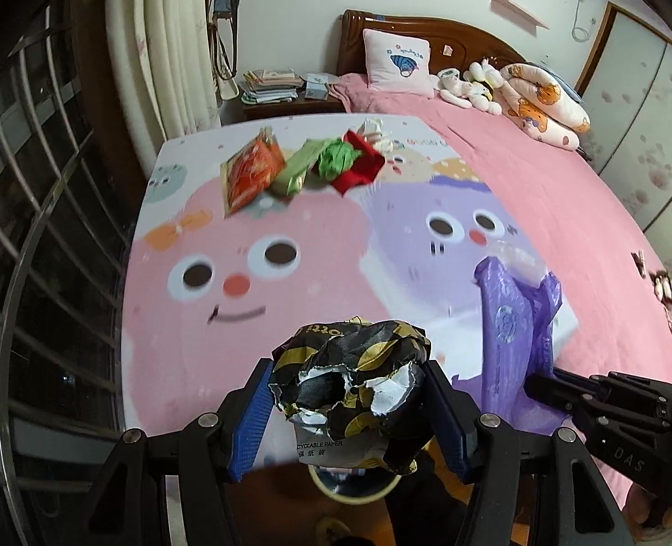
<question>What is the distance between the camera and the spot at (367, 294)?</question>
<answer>Roughly 0.337 metres from the viewpoint.</answer>
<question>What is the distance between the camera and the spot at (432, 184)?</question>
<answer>Roughly 0.488 metres from the viewpoint.</answer>
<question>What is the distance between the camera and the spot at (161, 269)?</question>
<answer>Roughly 0.333 metres from the viewpoint.</answer>
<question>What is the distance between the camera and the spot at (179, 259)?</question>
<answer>Roughly 0.345 metres from the viewpoint.</answer>
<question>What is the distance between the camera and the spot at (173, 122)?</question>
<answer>Roughly 0.612 metres from the viewpoint.</answer>
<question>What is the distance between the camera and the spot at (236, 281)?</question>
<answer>Roughly 0.333 metres from the viewpoint.</answer>
